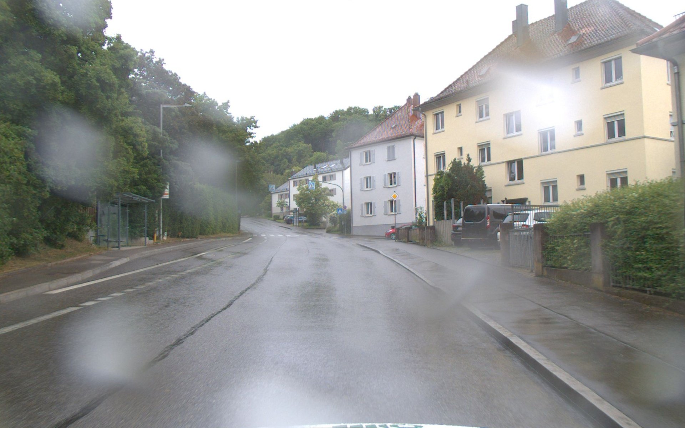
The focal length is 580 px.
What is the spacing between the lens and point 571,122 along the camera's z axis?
31.3 metres

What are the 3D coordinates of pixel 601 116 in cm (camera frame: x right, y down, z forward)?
(1311, -462, 2983)

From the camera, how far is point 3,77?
50.0 ft

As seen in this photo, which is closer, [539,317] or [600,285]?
[539,317]

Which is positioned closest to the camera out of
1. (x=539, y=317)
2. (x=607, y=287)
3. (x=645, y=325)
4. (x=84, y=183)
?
(x=645, y=325)

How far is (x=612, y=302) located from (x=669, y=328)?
2058 mm

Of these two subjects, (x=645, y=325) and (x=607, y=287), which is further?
(x=607, y=287)

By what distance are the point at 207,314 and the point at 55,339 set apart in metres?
2.41

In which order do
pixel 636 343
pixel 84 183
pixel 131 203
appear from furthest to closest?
pixel 131 203, pixel 84 183, pixel 636 343

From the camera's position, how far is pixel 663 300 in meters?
8.51

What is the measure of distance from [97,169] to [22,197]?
3.05 m

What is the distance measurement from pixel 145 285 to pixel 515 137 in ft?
86.7

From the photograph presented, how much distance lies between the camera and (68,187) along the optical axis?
1735 centimetres

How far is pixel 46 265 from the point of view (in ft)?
53.6

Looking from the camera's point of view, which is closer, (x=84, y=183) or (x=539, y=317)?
(x=539, y=317)

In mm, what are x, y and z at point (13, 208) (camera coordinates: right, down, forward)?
(-9397, -53, 16194)

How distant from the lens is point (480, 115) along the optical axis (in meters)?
37.3

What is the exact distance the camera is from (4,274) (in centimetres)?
1356

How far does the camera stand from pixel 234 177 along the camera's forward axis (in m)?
66.4

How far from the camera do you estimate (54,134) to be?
16.4 metres

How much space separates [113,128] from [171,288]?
33.9ft

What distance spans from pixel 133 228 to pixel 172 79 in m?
12.6

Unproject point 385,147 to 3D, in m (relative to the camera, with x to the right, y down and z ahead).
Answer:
(4.00, -6.46, 61.73)
